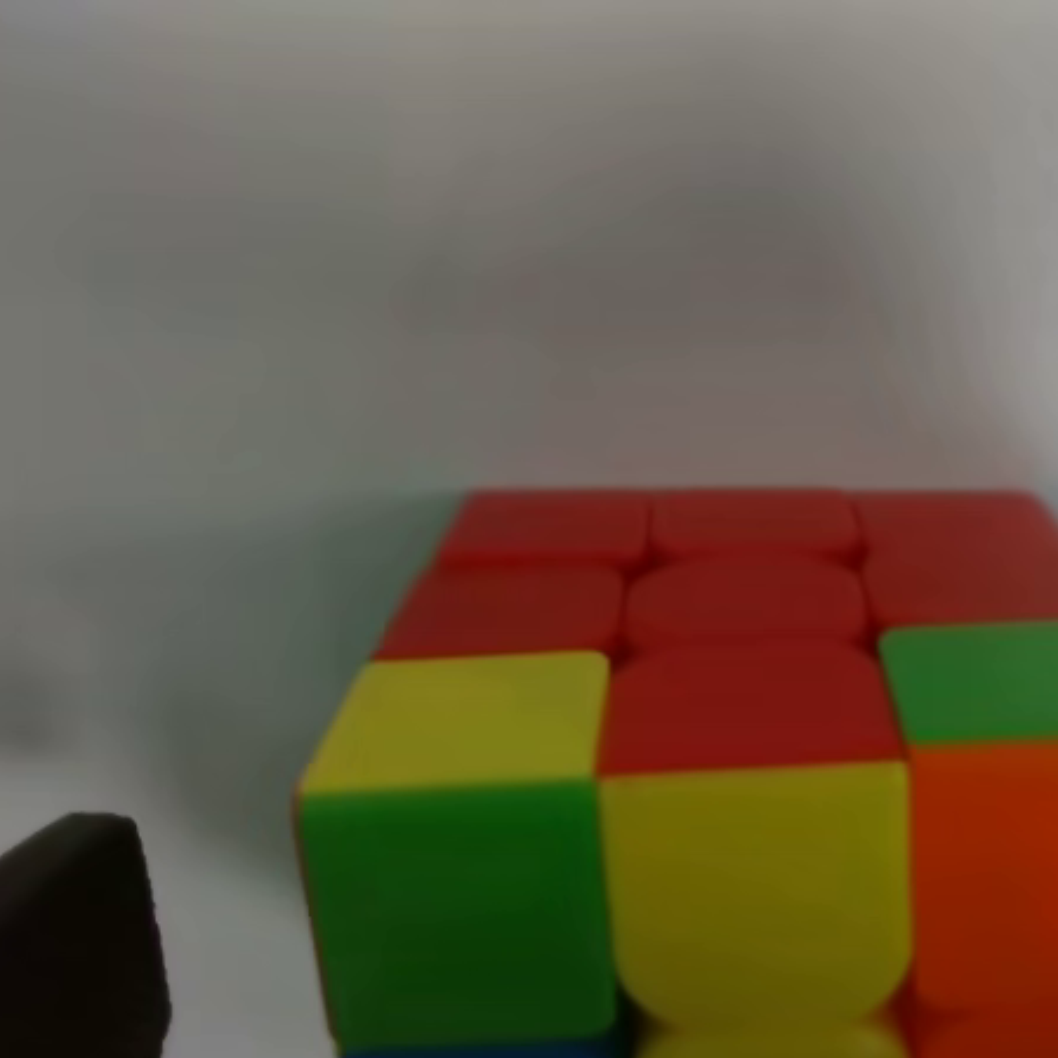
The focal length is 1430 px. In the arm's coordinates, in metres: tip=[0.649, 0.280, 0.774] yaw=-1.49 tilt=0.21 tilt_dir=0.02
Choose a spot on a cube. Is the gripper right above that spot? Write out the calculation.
Cube: at (446, 783)
Spot straight below the gripper: (741, 902)
Offset right in the image ≈ -0.017 m
Offset up in the image ≈ 0.023 m
Image right, in the arm's axes = (cos(yaw), sin(yaw)) = (cos(-1.49), sin(-1.49)) = (0.081, -0.997)
Image up, in the arm's axes = (-sin(yaw), cos(yaw)) = (0.997, 0.081)
Move = offset right × image right + offset up × image up = -0.017 × (0.081, -0.997) + 0.023 × (0.997, 0.081) = (0.022, 0.019) m
New position = tip + move = (0.649, 0.280) + (0.022, 0.019) = (0.671, 0.299) m
Distance to move = √(0.022² + 0.019²) = 0.029 m
Lined up (within 0.02 m)? 0.029 ≥ 0.02, so no
